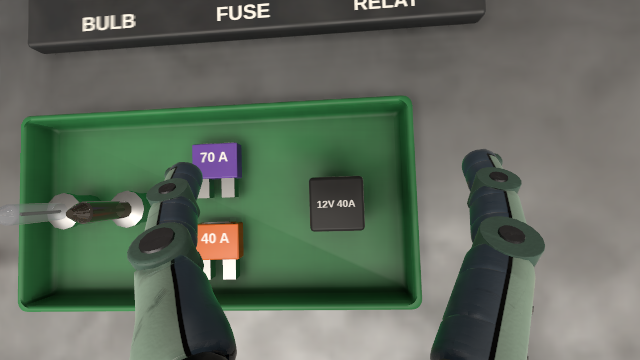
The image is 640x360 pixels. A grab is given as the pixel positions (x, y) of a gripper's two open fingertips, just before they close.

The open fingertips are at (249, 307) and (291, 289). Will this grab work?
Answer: No

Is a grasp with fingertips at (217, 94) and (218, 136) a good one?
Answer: Yes

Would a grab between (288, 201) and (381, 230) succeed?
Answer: Yes

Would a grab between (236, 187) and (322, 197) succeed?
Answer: No

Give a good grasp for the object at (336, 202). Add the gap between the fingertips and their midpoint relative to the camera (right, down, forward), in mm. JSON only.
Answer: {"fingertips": [[297, 201], [378, 201]], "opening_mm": 50, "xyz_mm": [11, 13, 165]}

